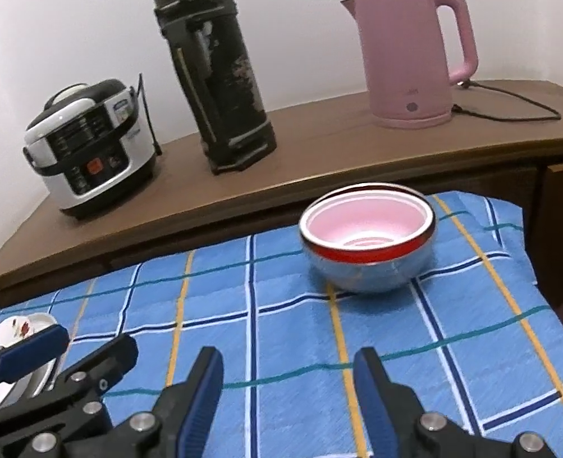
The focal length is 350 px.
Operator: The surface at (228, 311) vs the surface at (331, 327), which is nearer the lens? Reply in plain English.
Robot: Of the surface at (228, 311) and the surface at (331, 327), the camera is closer to the surface at (331, 327).
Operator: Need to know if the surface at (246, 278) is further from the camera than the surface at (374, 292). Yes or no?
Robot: Yes
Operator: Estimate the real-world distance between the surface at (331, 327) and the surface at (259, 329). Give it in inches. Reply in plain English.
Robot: The segment joining the surface at (331, 327) and the surface at (259, 329) has a length of 2.6 inches.
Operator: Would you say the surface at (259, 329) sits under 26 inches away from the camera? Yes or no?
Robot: Yes
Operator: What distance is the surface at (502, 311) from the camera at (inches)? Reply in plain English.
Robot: The surface at (502, 311) lies at roughly 9.7 inches from the camera.
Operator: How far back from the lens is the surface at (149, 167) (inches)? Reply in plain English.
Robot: The distance from the camera to the surface at (149, 167) is 22.3 inches.
